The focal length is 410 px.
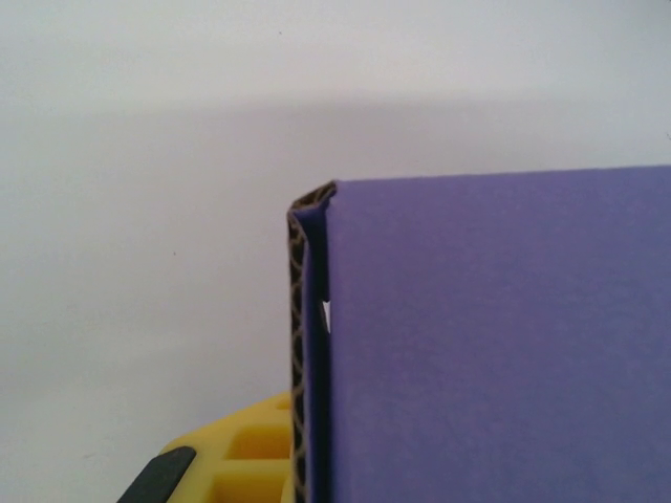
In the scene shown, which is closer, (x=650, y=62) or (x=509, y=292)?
(x=509, y=292)

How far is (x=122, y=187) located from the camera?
0.793 ft

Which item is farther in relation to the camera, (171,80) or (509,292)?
(171,80)

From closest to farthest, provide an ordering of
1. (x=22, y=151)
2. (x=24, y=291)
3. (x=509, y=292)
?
(x=509, y=292), (x=24, y=291), (x=22, y=151)

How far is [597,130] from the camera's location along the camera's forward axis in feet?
1.24

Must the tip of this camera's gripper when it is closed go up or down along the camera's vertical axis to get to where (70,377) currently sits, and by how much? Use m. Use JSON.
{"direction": "down", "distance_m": 0.026}

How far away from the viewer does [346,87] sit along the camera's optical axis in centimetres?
31.8

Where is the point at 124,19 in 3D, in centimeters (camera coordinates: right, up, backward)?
(-14.8, 16.6, -29.1)

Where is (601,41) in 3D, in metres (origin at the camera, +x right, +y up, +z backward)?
(0.291, 0.227, -0.439)

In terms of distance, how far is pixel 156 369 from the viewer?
20.8cm

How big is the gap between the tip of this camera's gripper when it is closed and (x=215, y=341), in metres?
0.14

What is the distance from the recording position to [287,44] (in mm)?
321

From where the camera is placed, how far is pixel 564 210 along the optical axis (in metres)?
0.06

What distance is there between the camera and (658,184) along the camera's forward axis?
6.3 centimetres

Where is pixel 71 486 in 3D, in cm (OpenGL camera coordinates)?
(-11.5, -10.4, -18.1)

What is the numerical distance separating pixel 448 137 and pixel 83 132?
256mm

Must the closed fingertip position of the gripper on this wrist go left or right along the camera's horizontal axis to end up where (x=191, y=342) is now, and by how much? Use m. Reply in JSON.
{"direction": "left", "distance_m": 0.076}

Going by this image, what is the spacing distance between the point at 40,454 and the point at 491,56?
438 mm

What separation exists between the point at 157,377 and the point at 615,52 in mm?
535

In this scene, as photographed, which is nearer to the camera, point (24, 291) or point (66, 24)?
point (24, 291)

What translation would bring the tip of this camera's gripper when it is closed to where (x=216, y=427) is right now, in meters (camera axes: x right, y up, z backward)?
(-0.022, 0.005, 0.023)

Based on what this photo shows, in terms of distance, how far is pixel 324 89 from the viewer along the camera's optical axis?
31.2cm

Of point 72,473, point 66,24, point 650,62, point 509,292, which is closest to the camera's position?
point 509,292

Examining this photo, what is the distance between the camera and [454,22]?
1.269 feet

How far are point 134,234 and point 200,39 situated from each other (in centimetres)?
16.3

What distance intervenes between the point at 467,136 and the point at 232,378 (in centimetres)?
25.4
